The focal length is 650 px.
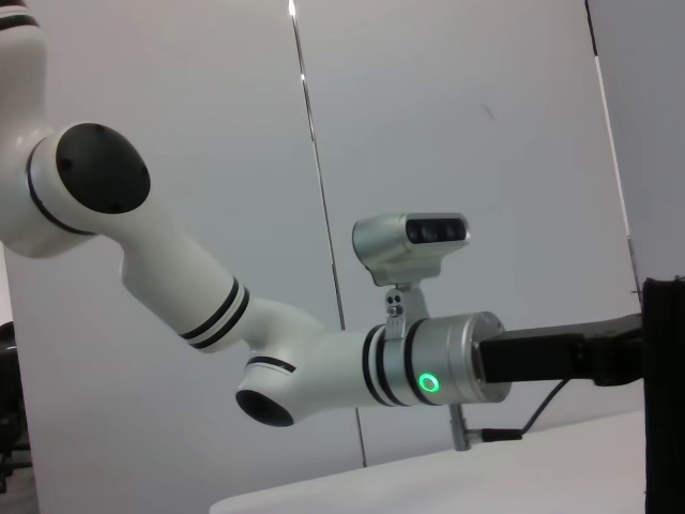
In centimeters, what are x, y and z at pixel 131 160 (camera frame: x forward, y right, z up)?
(45.1, -15.1, 6.8)

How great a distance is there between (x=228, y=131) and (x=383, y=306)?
305 mm

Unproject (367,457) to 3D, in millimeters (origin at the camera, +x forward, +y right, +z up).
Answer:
(842, 23, -258)

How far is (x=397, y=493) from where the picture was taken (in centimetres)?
71.9

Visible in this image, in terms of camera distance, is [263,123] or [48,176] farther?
[263,123]

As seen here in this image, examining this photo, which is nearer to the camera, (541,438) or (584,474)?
(584,474)

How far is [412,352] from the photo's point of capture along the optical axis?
473 millimetres

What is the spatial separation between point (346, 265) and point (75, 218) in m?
0.450

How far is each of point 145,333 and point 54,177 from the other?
434 mm

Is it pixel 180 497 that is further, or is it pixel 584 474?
pixel 180 497

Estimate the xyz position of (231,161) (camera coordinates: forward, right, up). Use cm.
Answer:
(84.1, -15.3, 12.6)

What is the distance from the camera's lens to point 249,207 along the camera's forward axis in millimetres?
840

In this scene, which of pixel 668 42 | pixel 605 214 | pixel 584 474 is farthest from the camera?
pixel 605 214

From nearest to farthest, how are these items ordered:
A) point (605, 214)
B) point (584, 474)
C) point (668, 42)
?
point (584, 474), point (668, 42), point (605, 214)

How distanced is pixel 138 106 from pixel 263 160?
171 mm

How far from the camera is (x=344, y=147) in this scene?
851mm

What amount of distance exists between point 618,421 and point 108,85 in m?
0.785

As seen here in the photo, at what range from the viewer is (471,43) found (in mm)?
871

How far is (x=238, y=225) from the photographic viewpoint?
2.751 feet

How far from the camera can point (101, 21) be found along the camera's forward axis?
0.833 metres

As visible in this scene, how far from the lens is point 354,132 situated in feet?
2.797

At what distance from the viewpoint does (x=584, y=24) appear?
2.935 ft

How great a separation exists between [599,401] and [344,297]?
372mm
